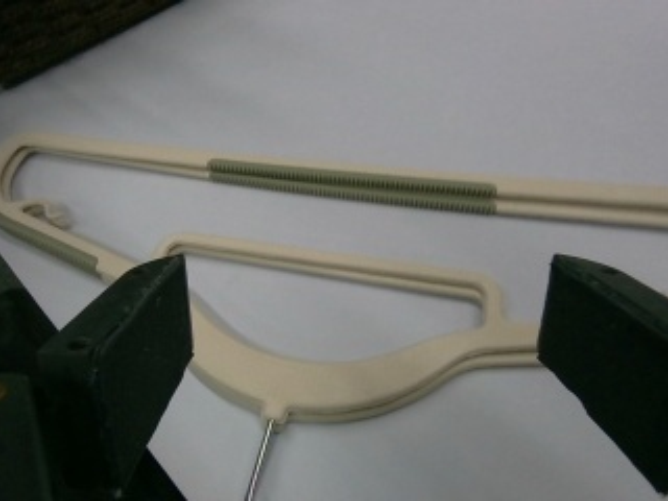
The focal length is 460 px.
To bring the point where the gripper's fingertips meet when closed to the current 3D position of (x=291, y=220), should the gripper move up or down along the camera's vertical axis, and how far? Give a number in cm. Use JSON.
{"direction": "up", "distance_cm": 2.1}

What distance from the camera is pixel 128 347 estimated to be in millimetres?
73

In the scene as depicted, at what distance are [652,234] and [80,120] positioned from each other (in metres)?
0.328

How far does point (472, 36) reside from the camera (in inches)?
12.39

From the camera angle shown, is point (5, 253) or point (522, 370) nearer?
point (522, 370)

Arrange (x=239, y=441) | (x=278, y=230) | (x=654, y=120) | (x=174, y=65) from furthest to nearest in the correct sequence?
(x=174, y=65)
(x=654, y=120)
(x=278, y=230)
(x=239, y=441)

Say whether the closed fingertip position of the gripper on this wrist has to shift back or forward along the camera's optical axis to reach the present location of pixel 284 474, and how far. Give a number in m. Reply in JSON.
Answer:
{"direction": "forward", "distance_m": 0.041}

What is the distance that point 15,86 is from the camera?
0.321m

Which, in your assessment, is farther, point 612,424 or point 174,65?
point 174,65

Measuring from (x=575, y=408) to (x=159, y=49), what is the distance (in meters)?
0.349

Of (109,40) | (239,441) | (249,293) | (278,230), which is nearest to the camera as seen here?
(239,441)

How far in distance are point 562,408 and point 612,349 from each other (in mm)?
94

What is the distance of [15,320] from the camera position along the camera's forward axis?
29.7 cm

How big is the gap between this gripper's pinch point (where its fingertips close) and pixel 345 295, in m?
0.084

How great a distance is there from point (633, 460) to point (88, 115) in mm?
326

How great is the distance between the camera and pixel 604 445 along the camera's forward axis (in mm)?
152

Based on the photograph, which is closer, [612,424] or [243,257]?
[612,424]

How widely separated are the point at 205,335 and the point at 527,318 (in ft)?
0.424

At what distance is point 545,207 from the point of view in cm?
21.4

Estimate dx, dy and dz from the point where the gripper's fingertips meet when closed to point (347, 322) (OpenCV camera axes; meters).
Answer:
(-0.001, 0.023, 0.075)

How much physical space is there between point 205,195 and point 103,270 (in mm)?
64

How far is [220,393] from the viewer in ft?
0.564

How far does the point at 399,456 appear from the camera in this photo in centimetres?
15.5

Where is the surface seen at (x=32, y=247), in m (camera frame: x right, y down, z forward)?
(-0.154, -0.002, 0.227)

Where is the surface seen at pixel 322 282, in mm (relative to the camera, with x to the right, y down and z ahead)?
(-5, 14, 201)

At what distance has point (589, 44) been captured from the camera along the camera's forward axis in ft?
0.974

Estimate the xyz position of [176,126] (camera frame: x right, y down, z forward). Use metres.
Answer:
(-0.098, -0.077, 0.279)
